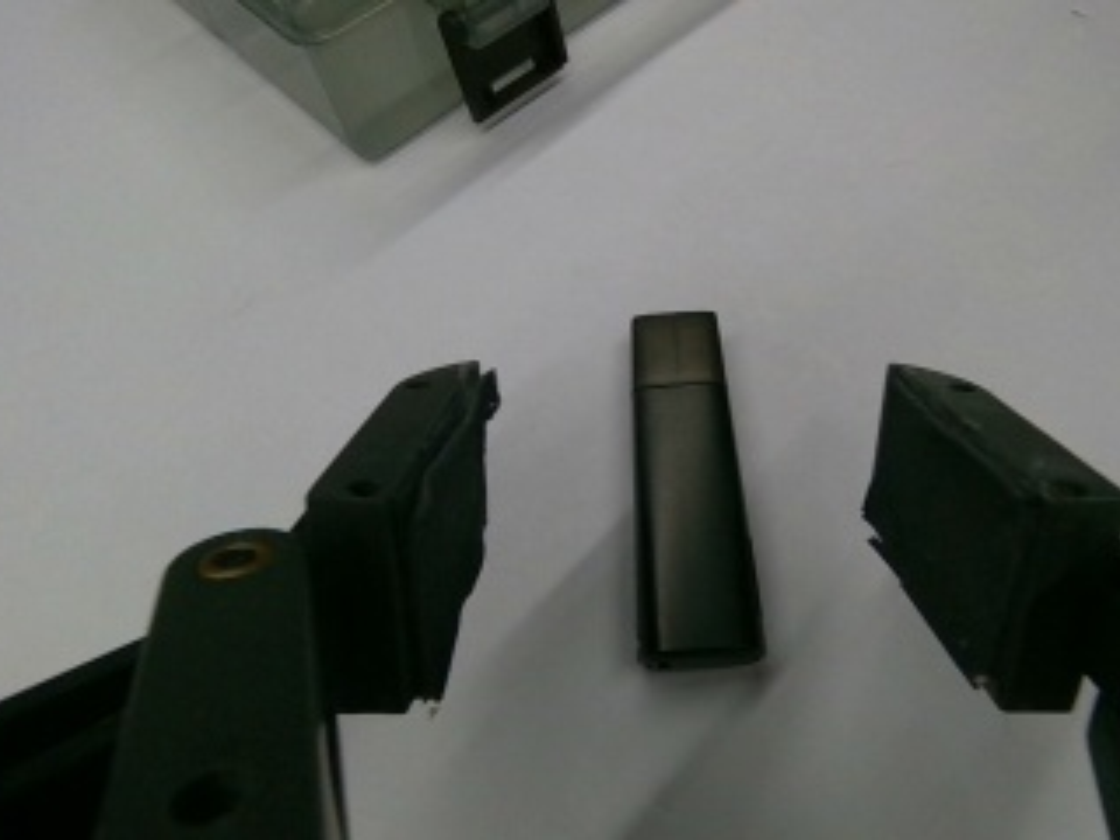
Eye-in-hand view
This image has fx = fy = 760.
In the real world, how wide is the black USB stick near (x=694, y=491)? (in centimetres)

1.7 centimetres

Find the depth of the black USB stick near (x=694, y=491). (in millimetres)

120 millimetres

